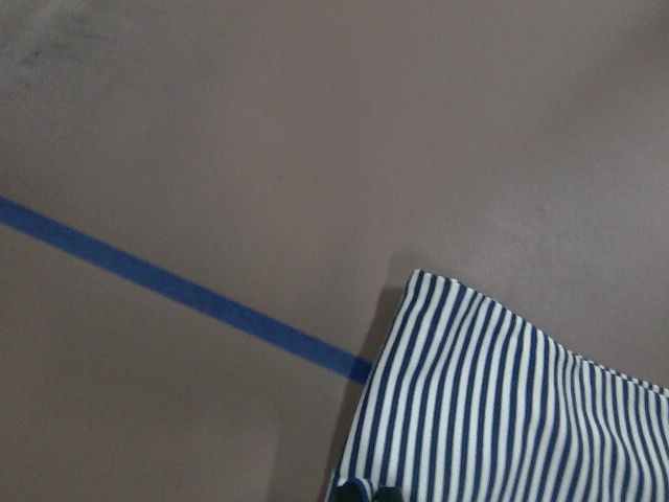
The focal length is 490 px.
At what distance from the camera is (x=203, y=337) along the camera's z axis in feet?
0.660

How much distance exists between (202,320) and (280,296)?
3.4 cm

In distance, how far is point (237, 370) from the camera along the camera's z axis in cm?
20.0

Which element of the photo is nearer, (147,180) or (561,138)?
(147,180)

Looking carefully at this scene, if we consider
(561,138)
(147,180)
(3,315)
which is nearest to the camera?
(3,315)

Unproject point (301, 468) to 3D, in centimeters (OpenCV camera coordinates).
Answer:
(-1.3, 8.5, 19.3)

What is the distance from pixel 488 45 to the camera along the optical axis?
0.902 feet

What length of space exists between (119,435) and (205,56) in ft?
0.580

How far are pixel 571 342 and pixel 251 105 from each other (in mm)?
190

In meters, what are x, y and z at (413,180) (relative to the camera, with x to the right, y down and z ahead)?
(0.039, -0.036, 0.241)

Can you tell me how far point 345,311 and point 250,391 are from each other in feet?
0.173

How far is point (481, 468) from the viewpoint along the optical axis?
0.194m

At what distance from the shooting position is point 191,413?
0.192 meters

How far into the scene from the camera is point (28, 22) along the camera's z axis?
0.229m

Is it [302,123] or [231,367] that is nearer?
[231,367]

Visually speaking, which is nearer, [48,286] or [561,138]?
[48,286]

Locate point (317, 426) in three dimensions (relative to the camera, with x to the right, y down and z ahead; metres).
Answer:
(-0.007, 0.070, 0.199)

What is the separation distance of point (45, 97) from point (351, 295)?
16.5 centimetres

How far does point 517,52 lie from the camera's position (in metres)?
0.277

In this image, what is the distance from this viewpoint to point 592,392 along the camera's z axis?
0.215 metres

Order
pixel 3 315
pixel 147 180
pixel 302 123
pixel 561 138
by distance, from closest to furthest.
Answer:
pixel 3 315 < pixel 147 180 < pixel 302 123 < pixel 561 138

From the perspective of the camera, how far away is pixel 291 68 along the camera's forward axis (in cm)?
24.8

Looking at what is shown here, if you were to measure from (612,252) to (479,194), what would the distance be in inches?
2.94
